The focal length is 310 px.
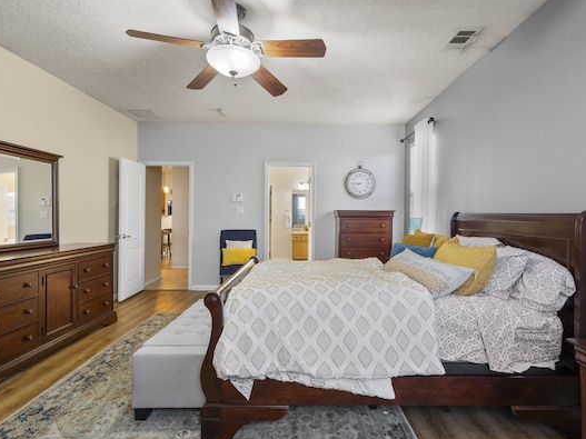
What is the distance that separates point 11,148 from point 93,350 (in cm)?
199

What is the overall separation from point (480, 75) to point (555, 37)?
34.8 inches

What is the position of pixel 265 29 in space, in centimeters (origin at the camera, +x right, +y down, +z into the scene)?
(-22, -153, 249)

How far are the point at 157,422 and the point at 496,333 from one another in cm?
208

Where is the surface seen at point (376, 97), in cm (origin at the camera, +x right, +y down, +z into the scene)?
(105, -153, 382)

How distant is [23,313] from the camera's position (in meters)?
2.58

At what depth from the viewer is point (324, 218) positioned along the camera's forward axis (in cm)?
509

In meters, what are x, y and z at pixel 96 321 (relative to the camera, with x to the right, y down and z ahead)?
(-2.09, 1.09, 3.41)

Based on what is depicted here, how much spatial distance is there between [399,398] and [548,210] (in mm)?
1603

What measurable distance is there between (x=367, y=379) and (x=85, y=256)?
3.01 metres

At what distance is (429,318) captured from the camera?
173 centimetres

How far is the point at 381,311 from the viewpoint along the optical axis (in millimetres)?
1754

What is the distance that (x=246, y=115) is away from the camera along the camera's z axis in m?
4.63

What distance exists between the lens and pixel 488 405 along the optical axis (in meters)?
1.75

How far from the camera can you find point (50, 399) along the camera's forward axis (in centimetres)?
218

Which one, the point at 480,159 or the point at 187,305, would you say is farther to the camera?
the point at 187,305

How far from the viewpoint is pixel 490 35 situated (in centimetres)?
244

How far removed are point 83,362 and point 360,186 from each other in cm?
408

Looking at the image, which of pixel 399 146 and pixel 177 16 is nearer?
pixel 177 16

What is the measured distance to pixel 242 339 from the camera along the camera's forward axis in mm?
1753

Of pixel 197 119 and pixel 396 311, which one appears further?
pixel 197 119

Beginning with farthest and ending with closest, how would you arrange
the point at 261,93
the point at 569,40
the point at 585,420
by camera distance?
the point at 261,93 → the point at 569,40 → the point at 585,420

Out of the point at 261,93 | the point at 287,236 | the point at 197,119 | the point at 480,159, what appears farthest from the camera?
the point at 287,236
